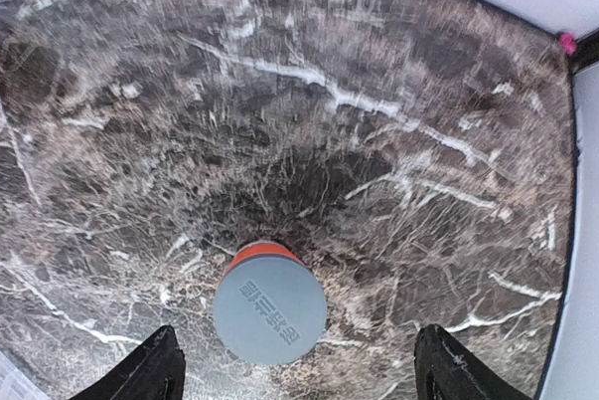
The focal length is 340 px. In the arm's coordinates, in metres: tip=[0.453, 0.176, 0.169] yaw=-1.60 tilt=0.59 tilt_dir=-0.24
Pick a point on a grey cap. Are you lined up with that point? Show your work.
Grey cap: at (269, 306)
Going straight down, the gripper lands at: (284, 307)
Offset right in the picture ≈ -0.007 m
Offset up in the picture ≈ 0.000 m
Picture right, in the arm's axes = (cos(yaw), sin(yaw)) = (cos(-1.60), sin(-1.60)) = (-0.029, -1.000)
Picture up, in the arm's axes = (-sin(yaw), cos(yaw)) = (1.000, -0.029)
Move = offset right × picture right + offset up × picture up = -0.007 × (-0.029, -1.000) + 0.000 × (1.000, -0.029) = (0.000, 0.007) m
Goal = tip + move = (0.453, 0.176) + (0.000, 0.007) = (0.453, 0.183) m
Distance to move = √(0.000² + 0.007²) = 0.007 m
Lined up (within 0.02 m)? 0.007 < 0.02, so yes
